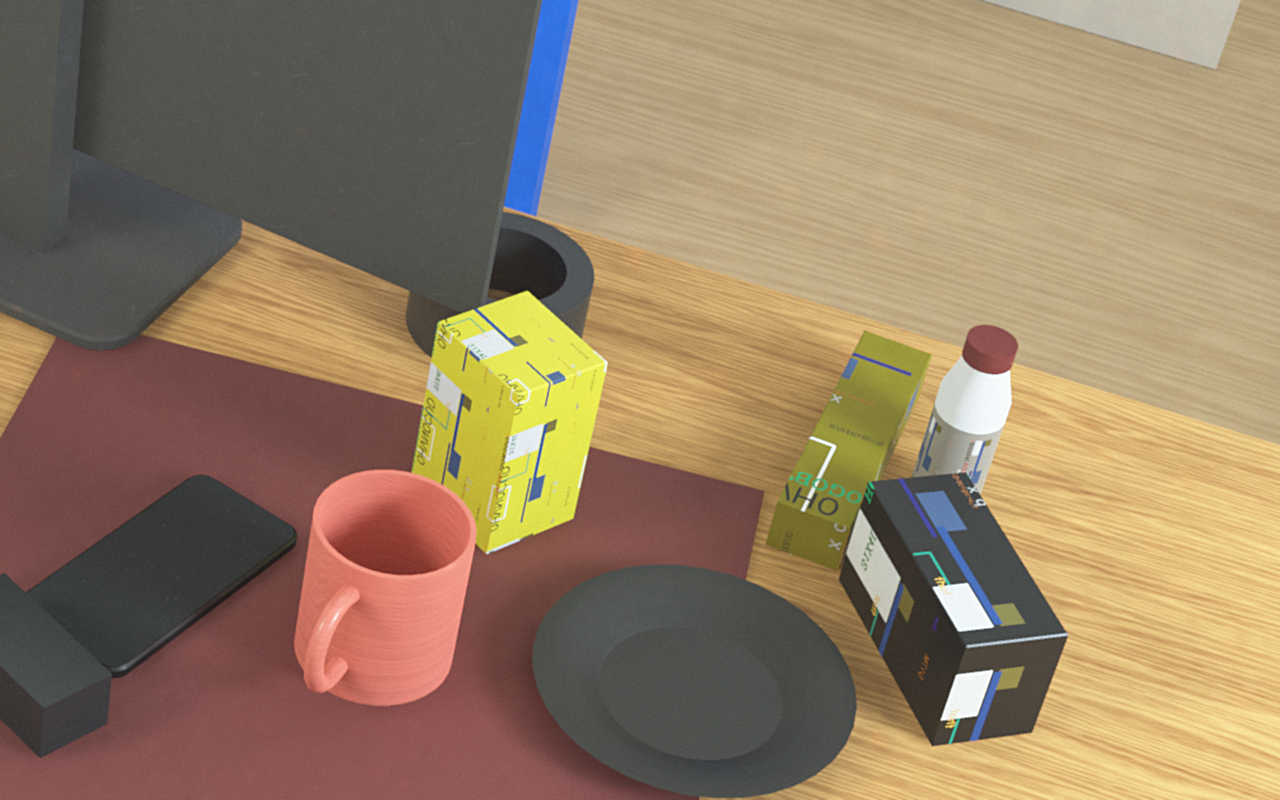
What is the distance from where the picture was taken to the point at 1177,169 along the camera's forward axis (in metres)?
3.629

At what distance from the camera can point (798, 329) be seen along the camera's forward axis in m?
1.875

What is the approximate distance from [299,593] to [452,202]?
0.784 feet

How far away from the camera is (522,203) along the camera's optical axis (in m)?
3.180

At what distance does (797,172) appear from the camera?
11.377 ft

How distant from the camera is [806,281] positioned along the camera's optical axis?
3298 millimetres

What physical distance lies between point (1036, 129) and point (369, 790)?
2.300m

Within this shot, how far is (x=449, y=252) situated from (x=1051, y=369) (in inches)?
65.79

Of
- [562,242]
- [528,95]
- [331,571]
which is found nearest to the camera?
[331,571]

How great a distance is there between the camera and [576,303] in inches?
69.76

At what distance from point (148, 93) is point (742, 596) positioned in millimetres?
453

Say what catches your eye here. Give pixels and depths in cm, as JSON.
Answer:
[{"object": "phone", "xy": [162, 571], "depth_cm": 158.0}]

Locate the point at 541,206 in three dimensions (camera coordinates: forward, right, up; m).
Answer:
(3.318, -0.111, 0.218)

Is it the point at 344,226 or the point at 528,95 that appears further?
the point at 528,95

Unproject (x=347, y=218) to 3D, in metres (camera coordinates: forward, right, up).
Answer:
(1.697, -0.169, 0.105)

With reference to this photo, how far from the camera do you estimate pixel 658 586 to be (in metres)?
1.637

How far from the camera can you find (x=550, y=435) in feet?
5.321

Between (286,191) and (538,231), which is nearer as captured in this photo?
(286,191)
